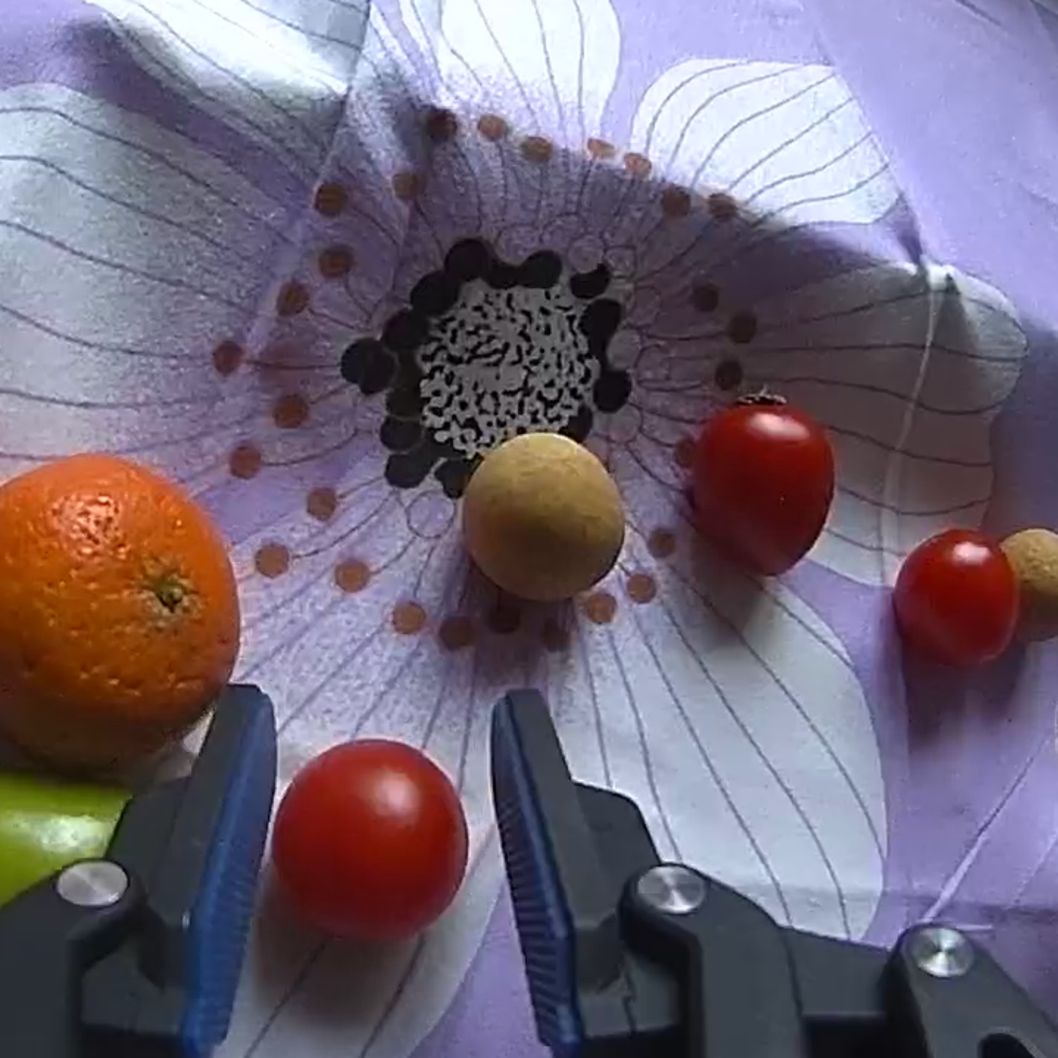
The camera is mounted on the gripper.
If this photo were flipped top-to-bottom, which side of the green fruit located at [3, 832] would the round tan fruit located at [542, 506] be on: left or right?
Right.
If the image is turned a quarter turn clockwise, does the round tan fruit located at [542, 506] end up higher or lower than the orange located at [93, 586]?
Lower.
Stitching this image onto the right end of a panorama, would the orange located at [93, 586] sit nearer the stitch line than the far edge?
Yes.
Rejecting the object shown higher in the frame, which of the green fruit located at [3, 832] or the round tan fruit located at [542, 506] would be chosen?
The green fruit.
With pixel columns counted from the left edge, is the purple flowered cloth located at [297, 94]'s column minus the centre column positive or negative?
Negative.
